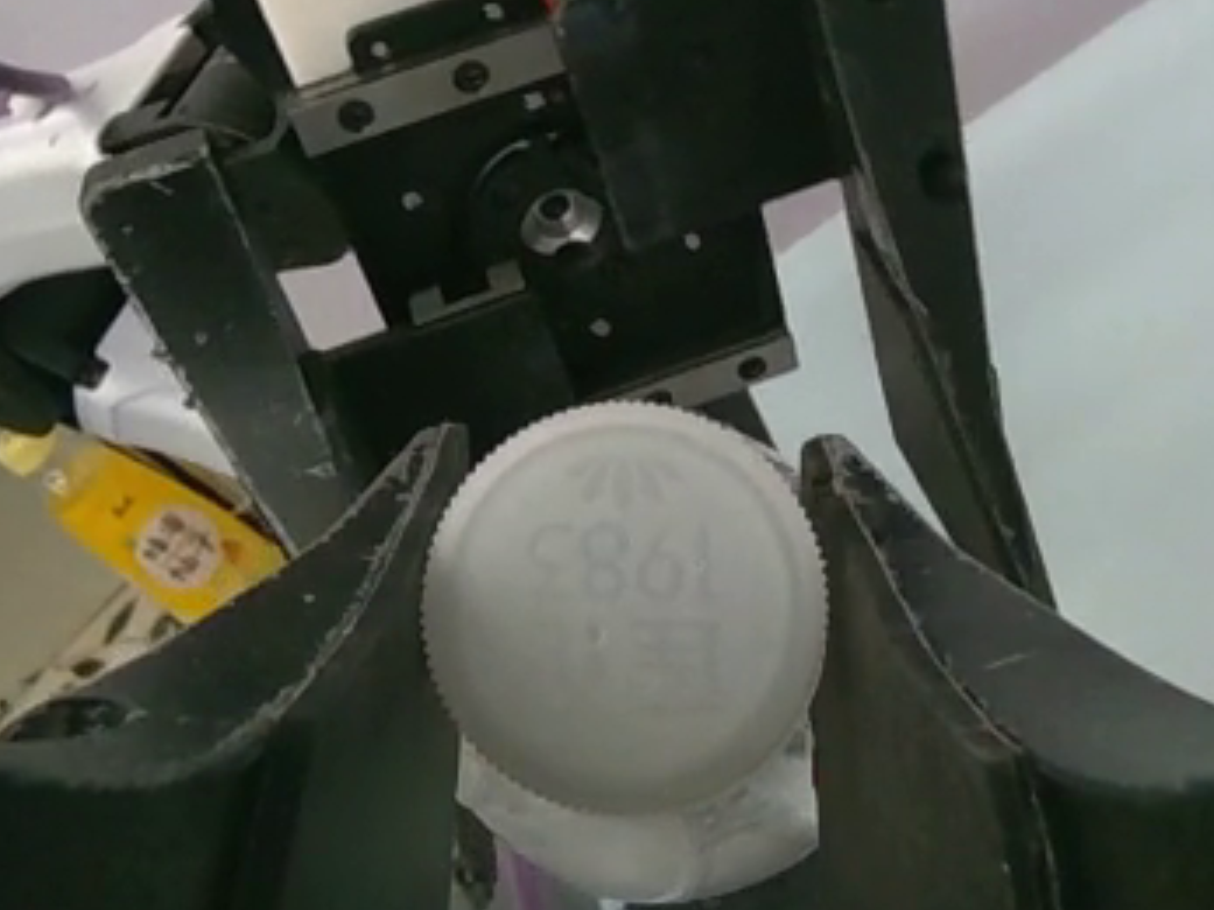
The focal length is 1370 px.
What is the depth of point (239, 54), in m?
0.31
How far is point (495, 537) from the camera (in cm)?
10.9
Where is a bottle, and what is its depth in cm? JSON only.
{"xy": [159, 530], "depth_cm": 77.5}
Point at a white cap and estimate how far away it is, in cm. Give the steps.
Pixel: (624, 572)
Edge pixels: (624, 404), (624, 813)
Apparent span = 813 - 404 = 409 px
Physical span ~ 3.2 cm
Depth = focal length * physical span / apparent span = 1370 * 3.2 / 409 = 10.7 cm
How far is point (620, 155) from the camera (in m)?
0.23
